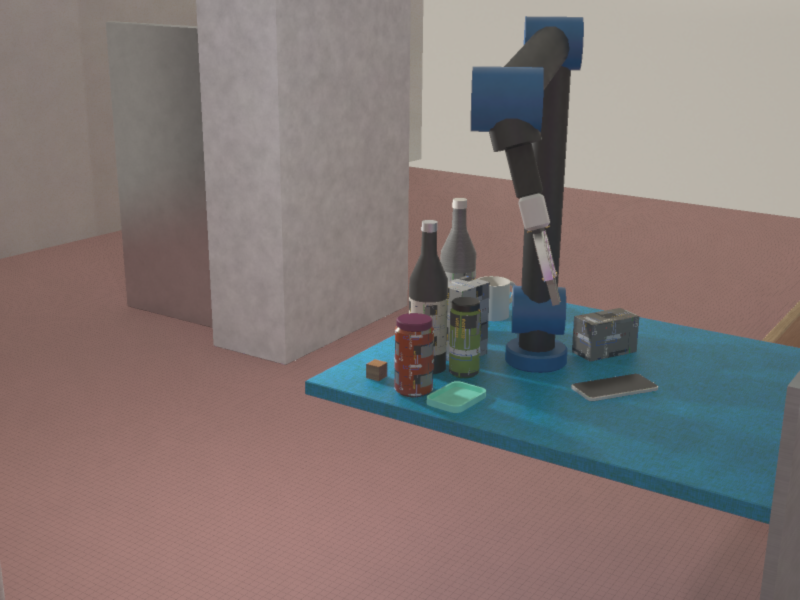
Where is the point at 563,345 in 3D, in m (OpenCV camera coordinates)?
(0.333, 0.093, 2.162)

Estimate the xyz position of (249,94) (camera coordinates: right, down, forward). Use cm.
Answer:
(-51.5, -70.3, 363.5)

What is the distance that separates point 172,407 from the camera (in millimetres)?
3511

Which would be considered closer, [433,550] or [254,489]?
[433,550]

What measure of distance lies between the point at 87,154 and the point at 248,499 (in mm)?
3073

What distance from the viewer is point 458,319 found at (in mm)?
2043

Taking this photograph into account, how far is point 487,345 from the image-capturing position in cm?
220.6

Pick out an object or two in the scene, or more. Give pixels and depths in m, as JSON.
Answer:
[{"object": "jar", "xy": [464, 337], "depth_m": 2.050}, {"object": "tray", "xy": [456, 397], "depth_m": 1.987}]

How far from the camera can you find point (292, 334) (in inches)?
152.47

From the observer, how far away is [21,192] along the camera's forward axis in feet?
17.035

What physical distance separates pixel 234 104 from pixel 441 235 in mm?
2155

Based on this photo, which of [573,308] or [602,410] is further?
[573,308]

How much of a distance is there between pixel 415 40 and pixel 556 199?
5617mm

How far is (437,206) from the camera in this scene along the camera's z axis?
630.0 centimetres

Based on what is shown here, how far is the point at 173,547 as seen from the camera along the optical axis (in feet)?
8.826

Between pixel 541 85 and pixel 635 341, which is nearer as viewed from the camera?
pixel 541 85

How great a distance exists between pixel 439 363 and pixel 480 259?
124.21 inches

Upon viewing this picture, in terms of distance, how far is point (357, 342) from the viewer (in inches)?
161.64
